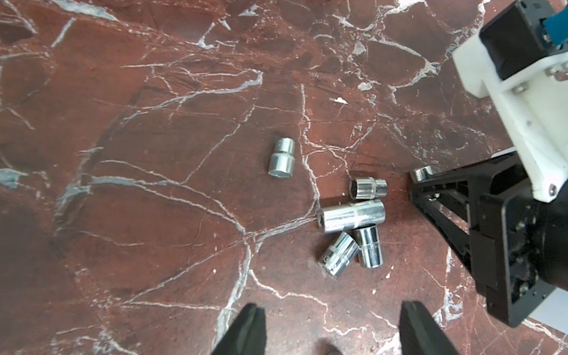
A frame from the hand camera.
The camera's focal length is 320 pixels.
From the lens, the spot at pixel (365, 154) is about 25 centimetres away.
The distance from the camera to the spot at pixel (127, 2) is 22 centimetres.
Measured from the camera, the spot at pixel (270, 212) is 23 centimetres away.
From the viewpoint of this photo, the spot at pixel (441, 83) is 27 centimetres away.
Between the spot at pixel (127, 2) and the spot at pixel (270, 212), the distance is 16 centimetres.
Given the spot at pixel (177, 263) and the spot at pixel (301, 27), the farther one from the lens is the spot at pixel (301, 27).
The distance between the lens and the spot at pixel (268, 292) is 22 centimetres.
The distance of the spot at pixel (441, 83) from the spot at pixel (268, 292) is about 22 centimetres.
